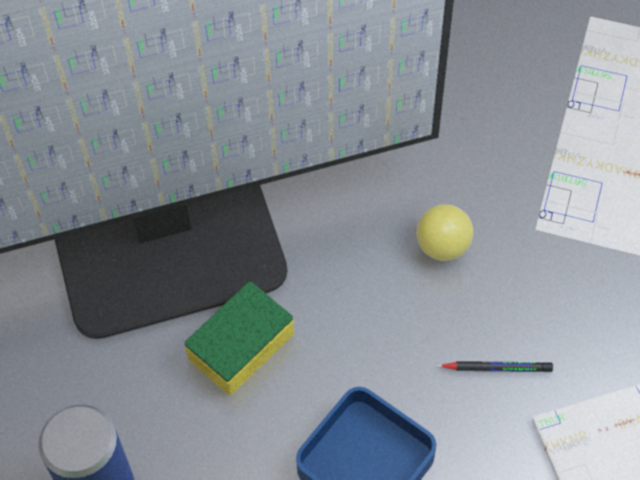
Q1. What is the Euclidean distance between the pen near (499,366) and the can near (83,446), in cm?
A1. 41

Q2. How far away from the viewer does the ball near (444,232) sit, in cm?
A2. 127

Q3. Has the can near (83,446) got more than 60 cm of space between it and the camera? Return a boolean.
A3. true

